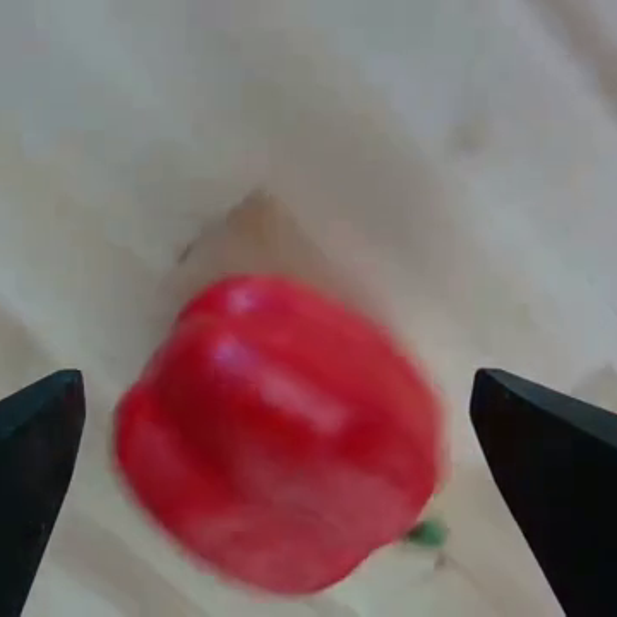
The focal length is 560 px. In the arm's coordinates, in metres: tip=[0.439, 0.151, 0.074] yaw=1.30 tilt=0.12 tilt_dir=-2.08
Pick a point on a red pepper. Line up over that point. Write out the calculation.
Red pepper: at (278, 413)
Spot straight below the gripper: (298, 302)
Gap right in the picture ≈ -0.003 m
Gap up in the picture ≈ -0.018 m
Picture right, in the arm's axes = (cos(yaw), sin(yaw)) = (cos(1.30), sin(1.30)) = (0.267, 0.964)
Picture up, in the arm's axes = (-sin(yaw), cos(yaw)) = (-0.964, 0.267)
Move = gap right · picture right + gap up · picture up = -0.003 · (0.267, 0.964) + (-0.018) · (-0.964, 0.267) = (0.017, -0.008) m
Goal = tip + move = (0.439, 0.151) + (0.017, -0.008) = (0.456, 0.143) m
Length of the move = √(0.017² + (-0.008)²) = 0.019 m
Lined up before moving (within 0.02 m)? 0.019 < 0.02, so yes
